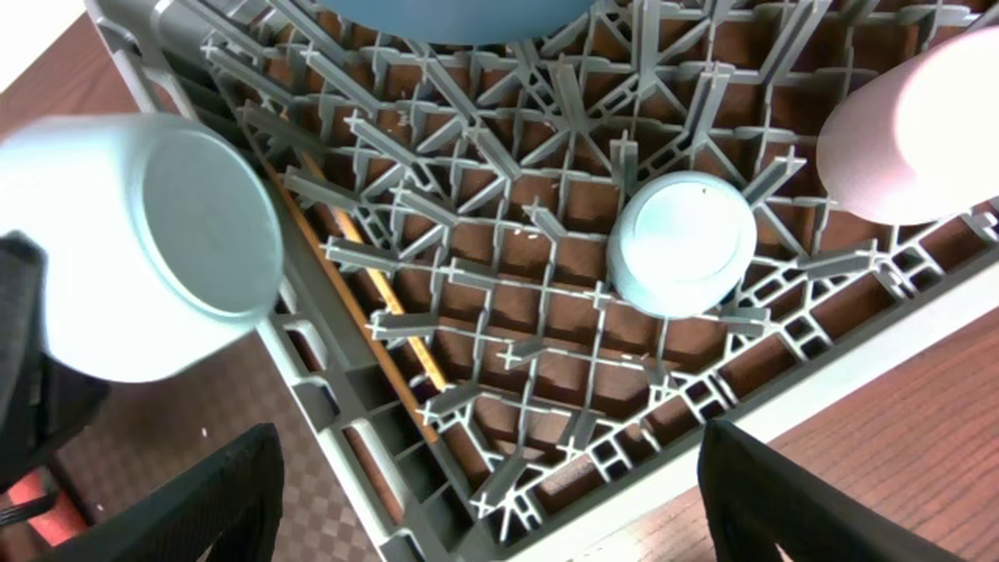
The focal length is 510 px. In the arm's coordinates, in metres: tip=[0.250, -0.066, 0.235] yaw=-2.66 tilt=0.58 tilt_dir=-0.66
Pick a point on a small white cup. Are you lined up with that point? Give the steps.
Small white cup: at (681, 244)
Going straight down, the gripper lands at: (592, 370)
Offset right in the picture ≈ 0.046 m
Offset up in the picture ≈ 0.063 m
Picture right, in the arm's axes = (cos(yaw), sin(yaw)) = (cos(-2.66), sin(-2.66)) = (-0.886, -0.463)
Picture up, in the arm's axes = (-sin(yaw), cos(yaw)) = (0.463, -0.886)
Move = offset right × picture right + offset up × picture up = 0.046 × (-0.886, -0.463) + 0.063 × (0.463, -0.886) = (-0.012, -0.077) m
Target = tip + move = (0.250, -0.066) + (-0.012, -0.077) = (0.238, -0.143) m
Distance to move = √((-0.012)² + (-0.077)²) = 0.078 m
Lined up (within 0.02 m)? 0.078 ≥ 0.02, so no
